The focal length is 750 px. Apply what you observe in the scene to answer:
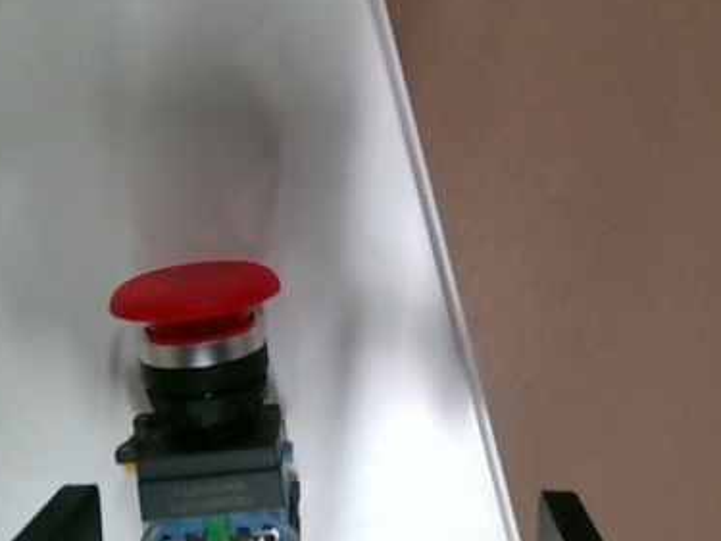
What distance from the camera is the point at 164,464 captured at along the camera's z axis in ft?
0.564

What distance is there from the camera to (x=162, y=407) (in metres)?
0.175

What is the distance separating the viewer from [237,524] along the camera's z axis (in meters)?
0.175

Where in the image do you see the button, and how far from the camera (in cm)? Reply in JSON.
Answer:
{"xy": [202, 430], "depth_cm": 17.4}

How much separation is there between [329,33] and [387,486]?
0.126 meters

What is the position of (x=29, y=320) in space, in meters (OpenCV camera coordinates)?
(-0.088, 0.013, 0.201)

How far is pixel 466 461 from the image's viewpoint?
0.213 m

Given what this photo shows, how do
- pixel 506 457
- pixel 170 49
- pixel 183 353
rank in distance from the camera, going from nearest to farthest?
pixel 183 353, pixel 170 49, pixel 506 457

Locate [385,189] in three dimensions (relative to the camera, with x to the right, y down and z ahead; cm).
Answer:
(0.7, -2.2, 19.8)

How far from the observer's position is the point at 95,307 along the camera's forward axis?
0.201m

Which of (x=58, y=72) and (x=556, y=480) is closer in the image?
(x=58, y=72)

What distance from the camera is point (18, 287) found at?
0.200 meters

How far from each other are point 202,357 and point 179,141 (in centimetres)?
6.0

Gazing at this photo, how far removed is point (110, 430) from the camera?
0.205 metres

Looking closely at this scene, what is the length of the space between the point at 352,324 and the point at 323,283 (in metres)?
0.014

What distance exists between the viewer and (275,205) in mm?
198

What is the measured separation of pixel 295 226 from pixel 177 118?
0.136 ft

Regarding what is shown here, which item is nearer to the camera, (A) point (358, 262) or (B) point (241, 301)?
(B) point (241, 301)
